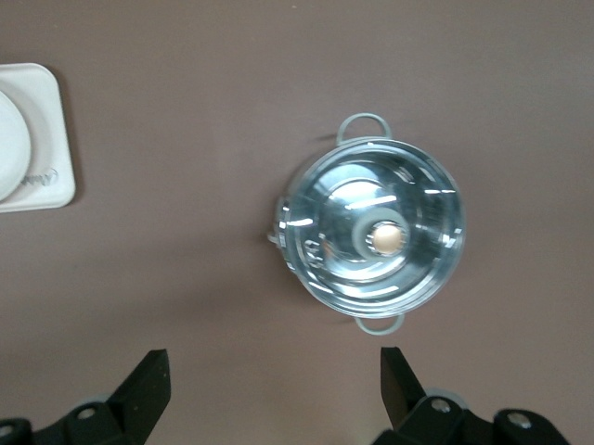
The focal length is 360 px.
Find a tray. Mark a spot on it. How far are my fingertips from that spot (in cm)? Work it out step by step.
Where the fingertips would meet: at (275, 354), depth ~ 16.4 cm
Tray: at (38, 195), depth ~ 57.5 cm
Forward = object depth - fingertip depth = 57.5 - 16.4 = 41.1 cm
Right of the fingertips ~ -41.1 cm
Down from the fingertips ~ -10.6 cm
Total distance = sqrt(forward**2 + right**2 + down**2) = sqrt(41.1**2 + (-41.1)**2 + (-10.6)**2) = 59.1 cm
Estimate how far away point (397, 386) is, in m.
0.121
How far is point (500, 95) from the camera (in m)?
0.581
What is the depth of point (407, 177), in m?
0.511
